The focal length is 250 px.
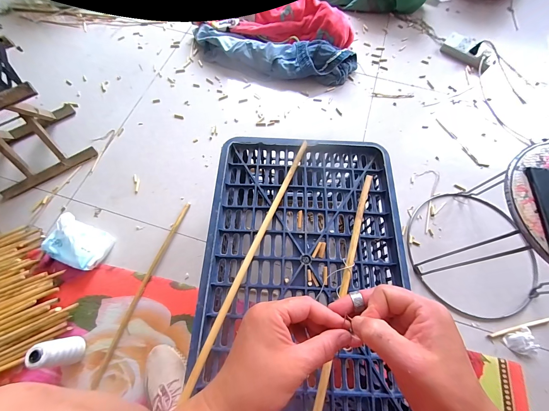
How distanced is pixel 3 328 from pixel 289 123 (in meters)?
0.917

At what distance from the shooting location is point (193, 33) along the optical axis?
3.294 ft

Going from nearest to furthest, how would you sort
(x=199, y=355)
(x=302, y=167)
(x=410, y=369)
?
(x=410, y=369), (x=199, y=355), (x=302, y=167)

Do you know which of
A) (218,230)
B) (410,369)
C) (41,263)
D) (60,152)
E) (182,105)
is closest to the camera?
(410,369)

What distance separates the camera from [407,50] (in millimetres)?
1027

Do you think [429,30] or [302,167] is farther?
[429,30]

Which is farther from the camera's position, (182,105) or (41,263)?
(182,105)

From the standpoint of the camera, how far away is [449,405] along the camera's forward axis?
161 millimetres

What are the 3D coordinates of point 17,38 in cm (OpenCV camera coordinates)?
(-103.2, -67.3, 100.3)

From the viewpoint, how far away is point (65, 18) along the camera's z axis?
3.490 ft

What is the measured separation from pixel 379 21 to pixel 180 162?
1059 millimetres

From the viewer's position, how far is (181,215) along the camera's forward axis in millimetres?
724

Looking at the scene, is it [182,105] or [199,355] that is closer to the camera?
[199,355]

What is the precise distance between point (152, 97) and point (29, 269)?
64.3 centimetres

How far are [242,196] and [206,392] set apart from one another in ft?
1.035

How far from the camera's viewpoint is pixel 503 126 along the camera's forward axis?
0.909 m

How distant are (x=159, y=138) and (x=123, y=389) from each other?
0.694m

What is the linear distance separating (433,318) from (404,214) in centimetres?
63.1

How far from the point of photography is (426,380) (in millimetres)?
163

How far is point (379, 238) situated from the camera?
427 mm

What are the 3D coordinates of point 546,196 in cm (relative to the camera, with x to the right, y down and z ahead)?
(46.1, -1.5, 42.3)

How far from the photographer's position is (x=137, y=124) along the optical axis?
85.5cm

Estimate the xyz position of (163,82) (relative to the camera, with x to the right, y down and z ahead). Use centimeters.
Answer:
(-41.4, -46.1, 93.2)
